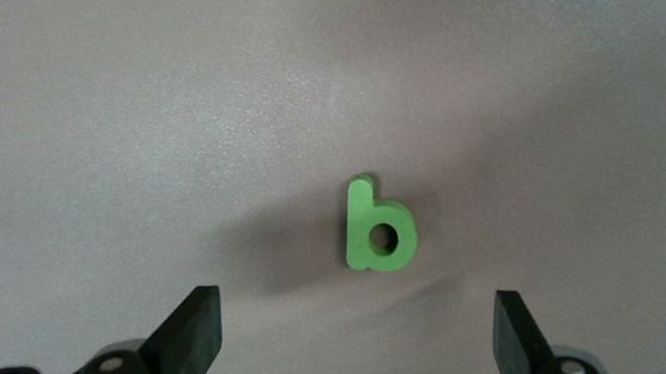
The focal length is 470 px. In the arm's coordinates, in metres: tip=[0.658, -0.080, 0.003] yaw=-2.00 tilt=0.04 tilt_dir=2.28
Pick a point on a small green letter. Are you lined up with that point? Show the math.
Small green letter: at (368, 212)
Spot straight below the gripper: (358, 310)
Error right in the picture ≈ 0.006 m
Error up in the picture ≈ 0.038 m
Picture right, in the arm's axes = (cos(yaw), sin(yaw)) = (cos(-2.00), sin(-2.00)) = (-0.416, -0.909)
Picture up, in the arm's axes = (-sin(yaw), cos(yaw)) = (0.909, -0.416)
Move = error right × picture right + error up × picture up = 0.006 × (-0.416, -0.909) + 0.038 × (0.909, -0.416) = (0.032, -0.021) m
New position = tip + move = (0.658, -0.080) + (0.032, -0.021) = (0.690, -0.101) m
Distance to move = √(0.032² + (-0.021)²) = 0.038 m
Lined up (within 0.02 m)? 0.038 ≥ 0.02, so no
